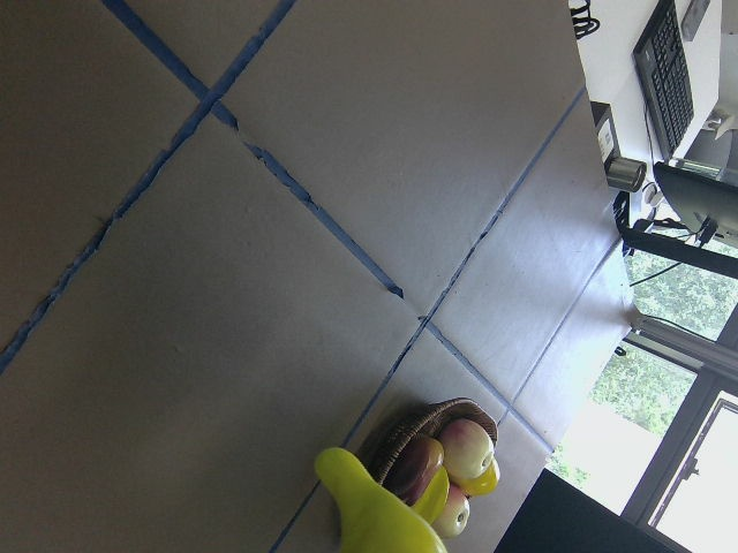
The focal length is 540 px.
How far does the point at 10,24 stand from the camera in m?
0.282

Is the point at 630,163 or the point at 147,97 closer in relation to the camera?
the point at 147,97

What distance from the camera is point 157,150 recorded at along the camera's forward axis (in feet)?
1.186

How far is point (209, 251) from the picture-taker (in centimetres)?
41.8

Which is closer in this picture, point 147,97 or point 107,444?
point 147,97

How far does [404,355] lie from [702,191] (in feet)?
2.213

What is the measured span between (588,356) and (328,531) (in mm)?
762

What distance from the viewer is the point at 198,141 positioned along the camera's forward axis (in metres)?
0.379

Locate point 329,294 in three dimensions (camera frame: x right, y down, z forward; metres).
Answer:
(-0.040, 0.015, 0.532)

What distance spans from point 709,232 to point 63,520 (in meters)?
1.224

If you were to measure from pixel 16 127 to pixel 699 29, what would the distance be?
139.2cm

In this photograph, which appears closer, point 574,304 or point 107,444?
point 107,444

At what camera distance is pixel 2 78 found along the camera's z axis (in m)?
0.288

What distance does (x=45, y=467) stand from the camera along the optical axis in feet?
1.273

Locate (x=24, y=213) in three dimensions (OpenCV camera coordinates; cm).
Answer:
(-20.6, -3.9, 32.0)

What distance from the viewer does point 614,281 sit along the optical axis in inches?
44.52

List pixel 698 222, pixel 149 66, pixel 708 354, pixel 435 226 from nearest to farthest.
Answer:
1. pixel 149 66
2. pixel 435 226
3. pixel 698 222
4. pixel 708 354

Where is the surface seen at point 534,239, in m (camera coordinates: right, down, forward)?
(0.246, -0.061, 0.801)

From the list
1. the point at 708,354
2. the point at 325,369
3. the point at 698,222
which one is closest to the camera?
the point at 325,369

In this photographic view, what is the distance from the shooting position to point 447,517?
760 mm

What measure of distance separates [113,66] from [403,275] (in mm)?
364

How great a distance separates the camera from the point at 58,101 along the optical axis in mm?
311

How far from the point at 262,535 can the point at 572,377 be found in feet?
2.651
